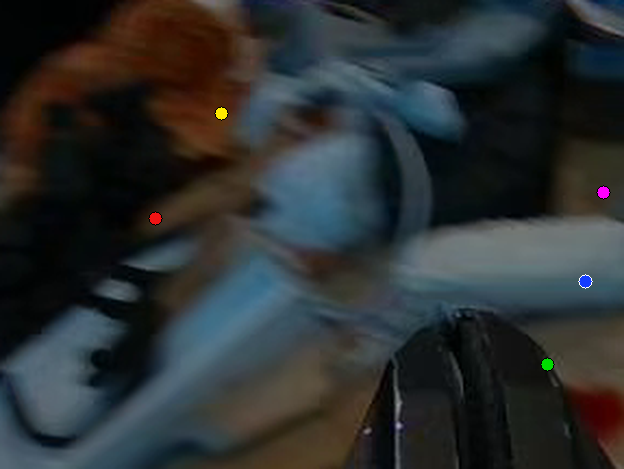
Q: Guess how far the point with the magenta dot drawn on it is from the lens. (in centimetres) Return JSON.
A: {"estimate_cm": 29.4}
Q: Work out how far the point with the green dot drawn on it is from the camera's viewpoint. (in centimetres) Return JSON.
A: {"estimate_cm": 9.4}
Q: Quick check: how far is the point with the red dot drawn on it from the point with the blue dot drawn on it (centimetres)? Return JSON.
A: {"estimate_cm": 23.2}
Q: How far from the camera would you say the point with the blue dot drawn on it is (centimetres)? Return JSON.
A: {"estimate_cm": 25.7}
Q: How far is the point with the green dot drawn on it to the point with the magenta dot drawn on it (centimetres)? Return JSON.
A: {"estimate_cm": 21.5}
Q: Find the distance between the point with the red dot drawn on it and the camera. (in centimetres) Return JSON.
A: {"estimate_cm": 42.7}
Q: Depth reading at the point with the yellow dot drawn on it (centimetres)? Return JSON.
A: {"estimate_cm": 49.3}
